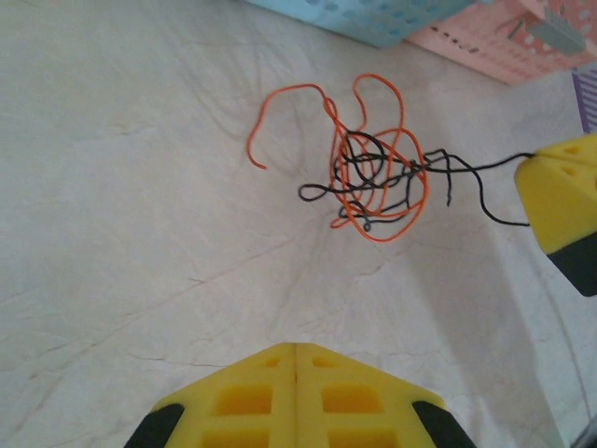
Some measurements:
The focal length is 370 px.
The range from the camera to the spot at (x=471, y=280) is 0.313 m.
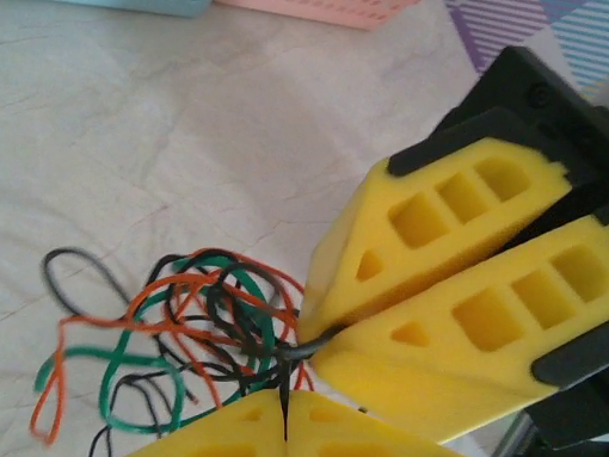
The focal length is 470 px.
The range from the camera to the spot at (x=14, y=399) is 0.190 m.
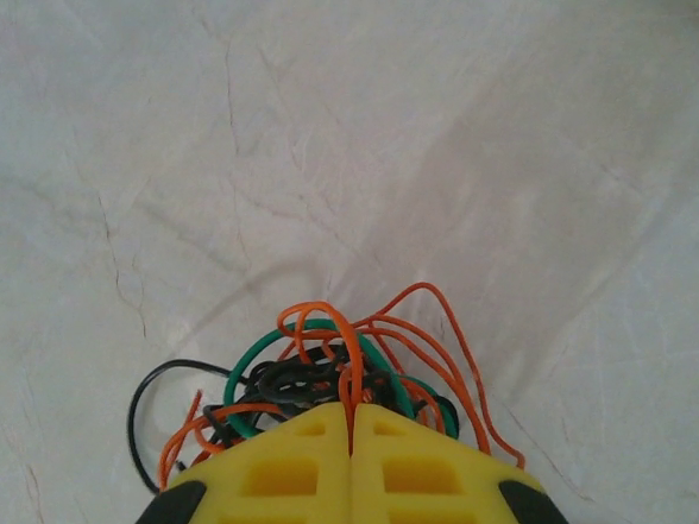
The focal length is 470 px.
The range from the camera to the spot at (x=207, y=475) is 0.065 m.
